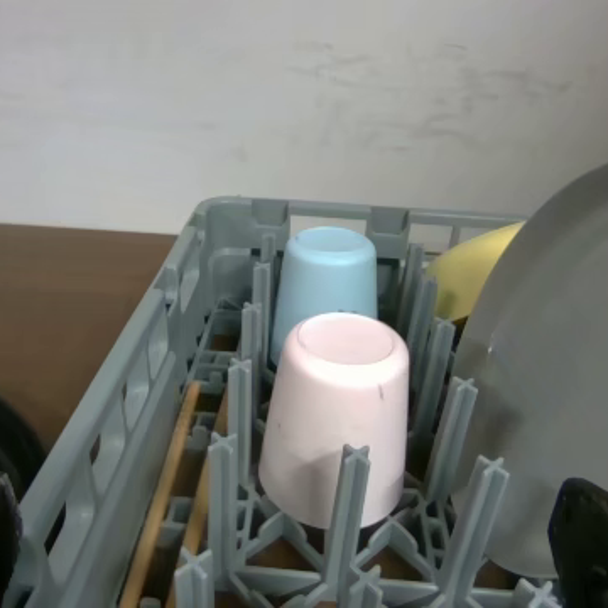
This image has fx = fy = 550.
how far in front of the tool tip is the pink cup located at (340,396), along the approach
121 millimeters
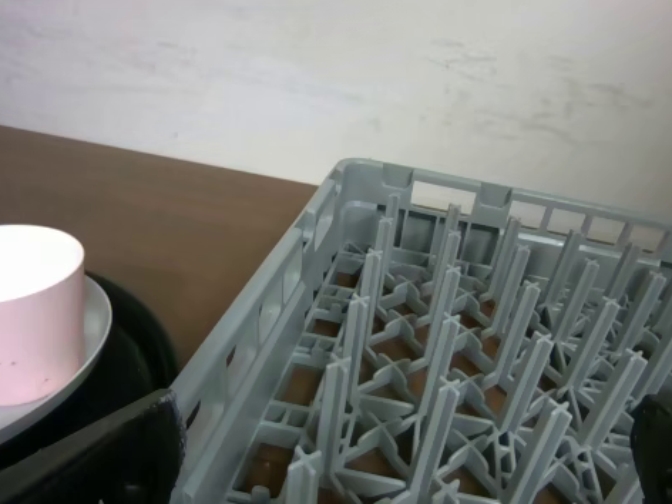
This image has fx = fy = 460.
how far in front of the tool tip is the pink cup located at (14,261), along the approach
171 millimeters
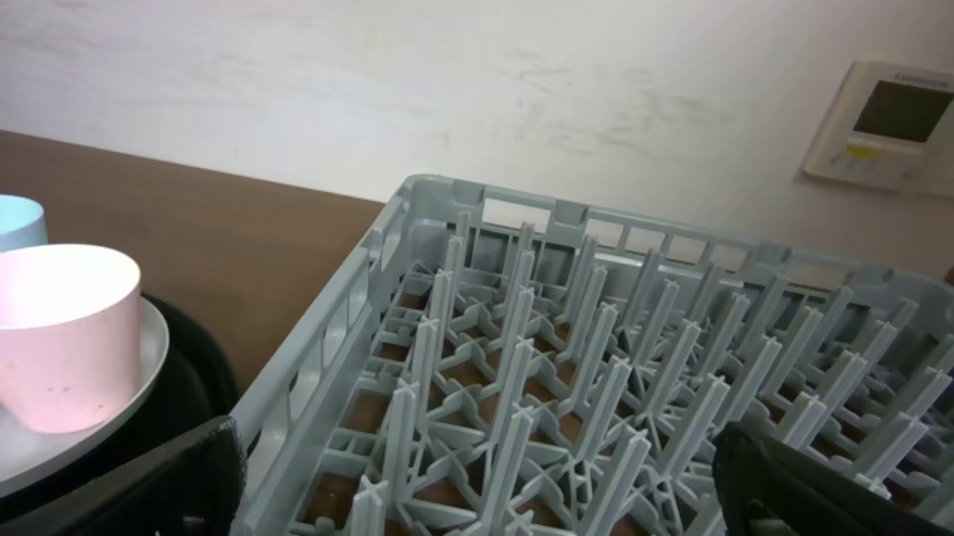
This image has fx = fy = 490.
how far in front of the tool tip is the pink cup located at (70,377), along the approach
124 millimeters
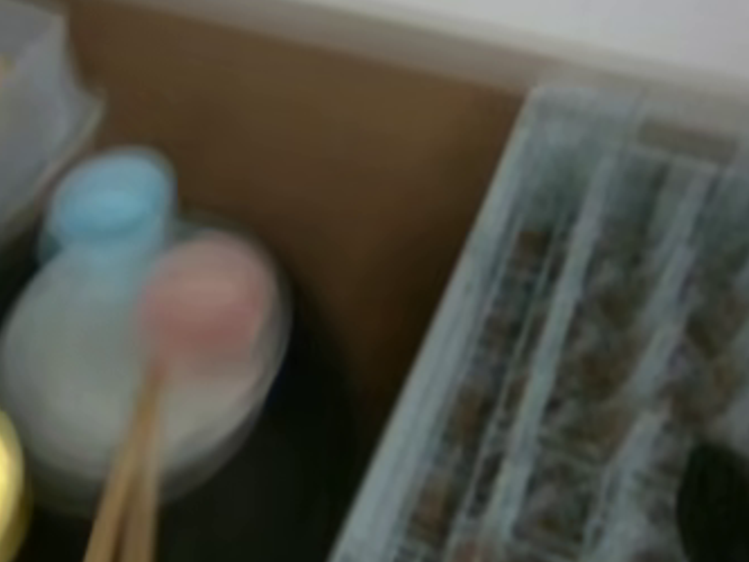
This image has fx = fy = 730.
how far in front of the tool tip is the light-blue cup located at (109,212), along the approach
355 millimeters
